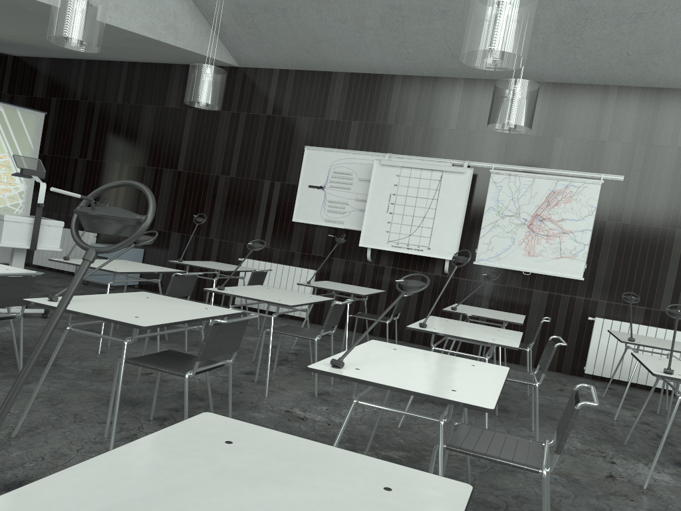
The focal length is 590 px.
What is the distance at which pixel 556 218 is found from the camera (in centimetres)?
655

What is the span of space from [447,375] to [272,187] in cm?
573

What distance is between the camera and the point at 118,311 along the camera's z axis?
279 cm

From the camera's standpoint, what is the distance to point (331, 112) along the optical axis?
25.0 ft

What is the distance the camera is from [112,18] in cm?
582

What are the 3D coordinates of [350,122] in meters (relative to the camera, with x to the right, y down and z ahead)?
(0.12, -1.69, 7.53)

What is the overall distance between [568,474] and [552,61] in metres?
4.64

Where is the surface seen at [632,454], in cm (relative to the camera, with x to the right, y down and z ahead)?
(197, 134, 398)

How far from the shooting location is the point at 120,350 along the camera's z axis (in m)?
4.74

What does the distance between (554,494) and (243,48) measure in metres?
6.47

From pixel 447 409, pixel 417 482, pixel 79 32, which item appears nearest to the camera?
pixel 417 482

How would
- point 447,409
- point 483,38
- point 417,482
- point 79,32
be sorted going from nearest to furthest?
point 417,482
point 447,409
point 483,38
point 79,32

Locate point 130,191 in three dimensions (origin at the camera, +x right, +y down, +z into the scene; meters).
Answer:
(-3.06, -0.92, 8.57)

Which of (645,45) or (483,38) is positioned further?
(645,45)

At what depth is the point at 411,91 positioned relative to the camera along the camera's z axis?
730cm

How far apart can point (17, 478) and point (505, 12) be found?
3.19 metres

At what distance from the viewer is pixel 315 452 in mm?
1375

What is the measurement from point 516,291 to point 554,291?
0.42m

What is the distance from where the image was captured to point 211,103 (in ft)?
18.8

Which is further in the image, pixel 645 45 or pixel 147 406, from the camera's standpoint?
pixel 645 45

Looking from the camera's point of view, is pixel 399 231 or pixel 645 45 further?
pixel 399 231

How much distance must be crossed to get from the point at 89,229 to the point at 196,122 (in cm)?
773

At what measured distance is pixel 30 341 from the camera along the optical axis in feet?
15.1
